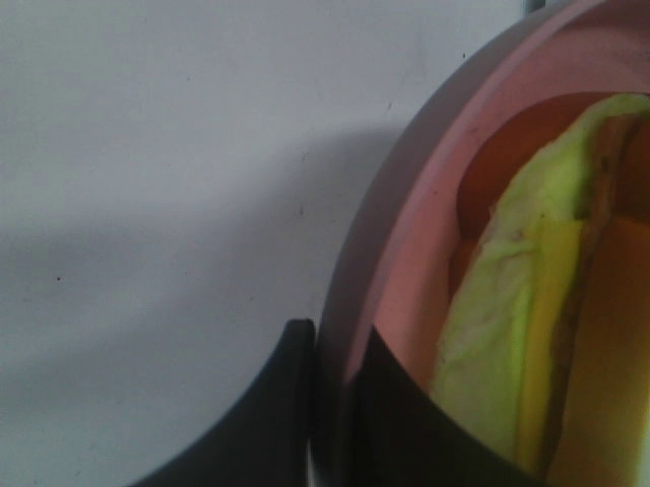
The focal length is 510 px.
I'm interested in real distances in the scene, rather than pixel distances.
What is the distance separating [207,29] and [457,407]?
193 millimetres

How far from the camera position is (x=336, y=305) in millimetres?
97

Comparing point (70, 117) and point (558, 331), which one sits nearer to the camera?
point (558, 331)

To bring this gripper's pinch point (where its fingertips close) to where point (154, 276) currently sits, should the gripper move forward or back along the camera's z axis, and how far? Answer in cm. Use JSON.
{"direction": "forward", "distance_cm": 12.1}

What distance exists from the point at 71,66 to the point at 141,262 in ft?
0.290

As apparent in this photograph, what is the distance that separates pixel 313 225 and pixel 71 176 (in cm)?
12.3

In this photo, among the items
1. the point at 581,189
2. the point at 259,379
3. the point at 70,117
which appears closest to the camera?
the point at 259,379

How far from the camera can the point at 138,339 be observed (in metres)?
0.242

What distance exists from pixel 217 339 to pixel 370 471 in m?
0.205

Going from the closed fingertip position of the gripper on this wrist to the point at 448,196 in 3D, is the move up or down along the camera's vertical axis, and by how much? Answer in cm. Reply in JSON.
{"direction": "up", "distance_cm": 3.9}

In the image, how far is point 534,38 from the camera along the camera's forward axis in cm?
9.7

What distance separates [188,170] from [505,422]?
0.576 feet

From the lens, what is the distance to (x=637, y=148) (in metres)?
0.119

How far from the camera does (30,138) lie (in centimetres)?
20.5

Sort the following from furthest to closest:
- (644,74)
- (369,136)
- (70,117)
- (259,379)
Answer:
(369,136) → (70,117) → (644,74) → (259,379)

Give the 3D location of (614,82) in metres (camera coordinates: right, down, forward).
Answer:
(0.081, -0.040, 0.143)

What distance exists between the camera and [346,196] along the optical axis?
0.293 meters

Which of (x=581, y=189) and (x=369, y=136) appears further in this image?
(x=369, y=136)

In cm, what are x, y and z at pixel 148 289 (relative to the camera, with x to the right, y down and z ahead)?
(-8.3, 3.1, 24.1)

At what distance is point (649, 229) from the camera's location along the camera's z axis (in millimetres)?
114

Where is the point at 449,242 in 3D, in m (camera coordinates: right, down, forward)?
(0.032, 0.005, 0.131)

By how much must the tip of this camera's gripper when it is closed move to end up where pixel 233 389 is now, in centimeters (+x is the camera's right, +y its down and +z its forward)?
(-5.0, 5.7, 15.4)

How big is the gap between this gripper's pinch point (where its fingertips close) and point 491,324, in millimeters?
41

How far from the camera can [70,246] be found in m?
0.220

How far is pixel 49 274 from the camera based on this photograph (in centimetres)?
21.7

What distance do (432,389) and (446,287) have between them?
26 mm
